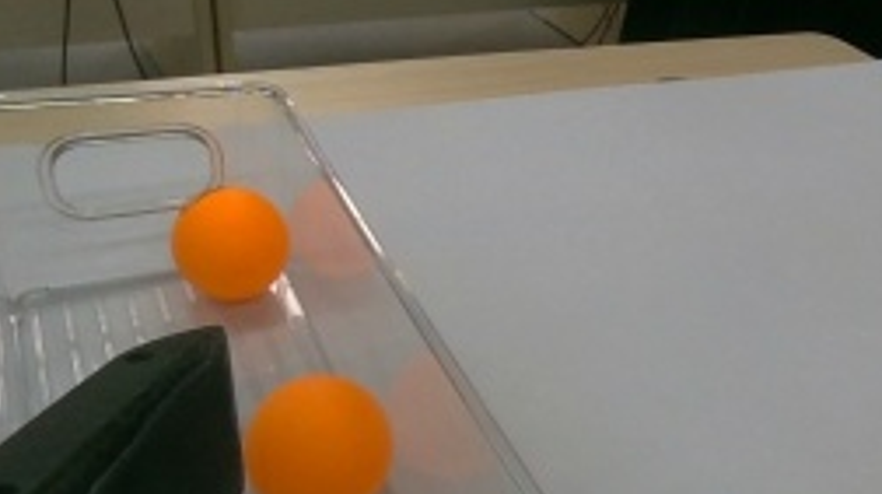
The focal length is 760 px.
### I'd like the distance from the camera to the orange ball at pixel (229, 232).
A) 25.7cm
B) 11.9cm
A

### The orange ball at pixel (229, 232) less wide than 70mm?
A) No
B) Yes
B

